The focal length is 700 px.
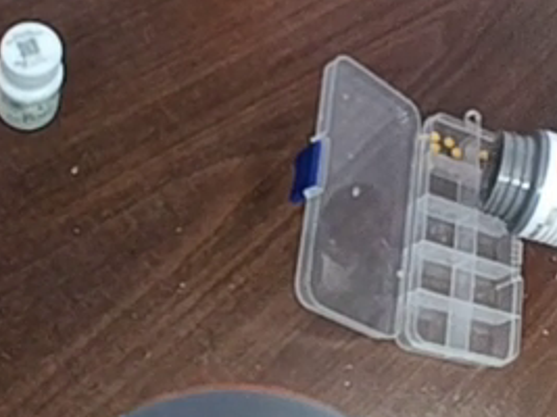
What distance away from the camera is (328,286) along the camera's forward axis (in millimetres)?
321

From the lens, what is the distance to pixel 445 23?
1.385 feet

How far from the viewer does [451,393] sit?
0.338 meters

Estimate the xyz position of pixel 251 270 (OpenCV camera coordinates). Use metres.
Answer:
(-0.012, 0.028, 0.323)

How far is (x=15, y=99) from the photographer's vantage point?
0.278m

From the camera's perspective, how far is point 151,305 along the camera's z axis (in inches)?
11.84

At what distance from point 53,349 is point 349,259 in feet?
0.463

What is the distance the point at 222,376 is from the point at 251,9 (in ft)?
0.644

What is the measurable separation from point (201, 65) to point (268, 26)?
49 mm

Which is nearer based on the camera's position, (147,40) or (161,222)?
(161,222)

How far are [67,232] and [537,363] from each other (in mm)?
254

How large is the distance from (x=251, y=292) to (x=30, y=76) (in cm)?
13.7

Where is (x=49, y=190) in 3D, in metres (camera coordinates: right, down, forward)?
(-0.102, -0.008, 0.301)

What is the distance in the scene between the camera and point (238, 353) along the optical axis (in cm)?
30.7

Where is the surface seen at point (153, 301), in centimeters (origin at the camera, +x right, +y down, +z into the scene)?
(-5.4, 4.1, 30.2)

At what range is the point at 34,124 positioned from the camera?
301mm

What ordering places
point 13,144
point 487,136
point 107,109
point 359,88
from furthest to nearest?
point 487,136 → point 359,88 → point 107,109 → point 13,144

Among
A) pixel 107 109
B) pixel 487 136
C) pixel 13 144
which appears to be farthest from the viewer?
pixel 487 136

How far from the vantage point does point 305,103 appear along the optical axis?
1.199ft

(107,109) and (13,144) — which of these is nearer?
(13,144)

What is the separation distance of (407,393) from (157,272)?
13.3cm

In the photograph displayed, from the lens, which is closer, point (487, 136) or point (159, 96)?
point (159, 96)

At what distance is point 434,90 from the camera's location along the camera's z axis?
40.2cm
